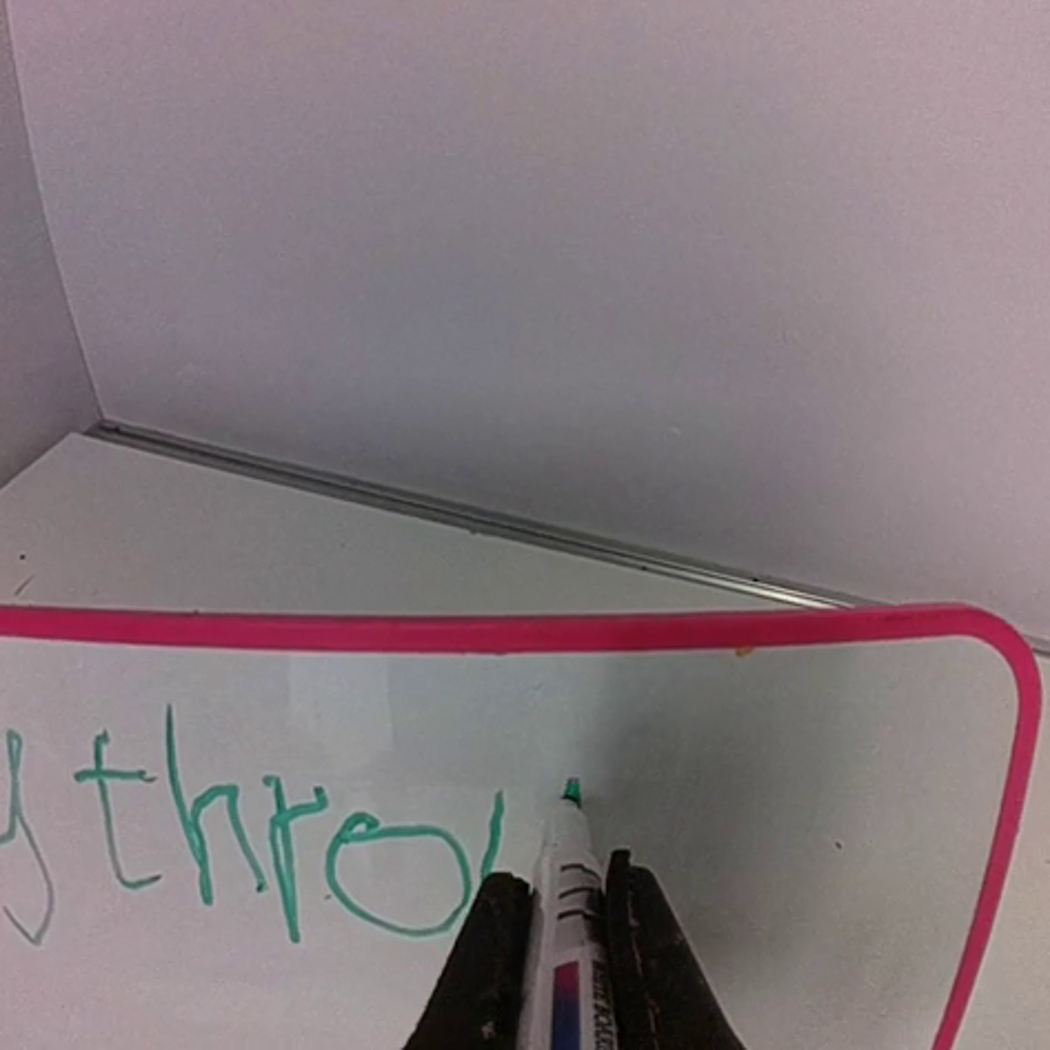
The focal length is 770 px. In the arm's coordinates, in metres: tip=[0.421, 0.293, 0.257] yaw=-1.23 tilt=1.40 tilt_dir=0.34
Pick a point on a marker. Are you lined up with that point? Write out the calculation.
Marker: pixel (562, 884)
Going straight down, the gripper lands at: (580, 903)
Offset right in the picture ≈ -0.002 m
Offset up in the picture ≈ -0.002 m
Picture right, in the arm's axes = (cos(yaw), sin(yaw)) = (cos(-1.23), sin(-1.23)) = (0.334, -0.942)
Picture up, in the arm's axes = (-sin(yaw), cos(yaw)) = (0.942, 0.334)
Move = offset right × picture right + offset up × picture up = -0.002 × (0.334, -0.942) + (-0.002) × (0.942, 0.334) = (-0.003, 0.001) m
Target = tip + move = (0.421, 0.293) + (-0.003, 0.001) = (0.418, 0.294) m
Length of the move = √((-0.003)² + 0.001²) = 0.003 m
Lined up (within 0.02 m)? 0.003 < 0.02, so yes
